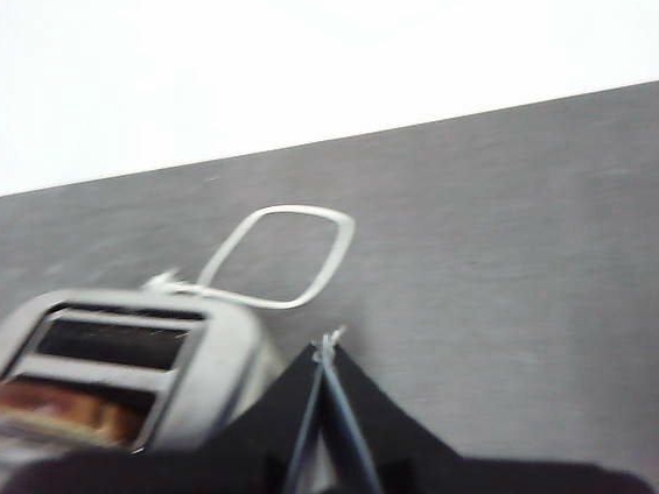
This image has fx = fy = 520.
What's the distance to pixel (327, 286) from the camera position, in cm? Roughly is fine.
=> 63 cm
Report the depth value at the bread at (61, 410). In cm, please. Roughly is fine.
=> 38 cm
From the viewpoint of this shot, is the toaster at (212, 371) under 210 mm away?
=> nope
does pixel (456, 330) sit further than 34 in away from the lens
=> nope
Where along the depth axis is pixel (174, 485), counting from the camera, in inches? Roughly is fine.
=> 2 in
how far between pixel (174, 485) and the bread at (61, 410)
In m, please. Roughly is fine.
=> 0.38 m
